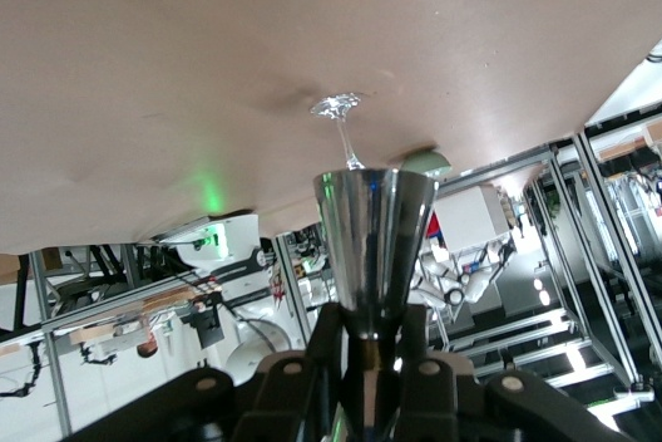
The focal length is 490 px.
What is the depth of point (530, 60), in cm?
73.4
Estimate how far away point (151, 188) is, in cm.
74.4
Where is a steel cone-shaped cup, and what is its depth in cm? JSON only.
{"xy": [375, 210], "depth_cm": 13.9}
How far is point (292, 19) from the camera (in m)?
0.406
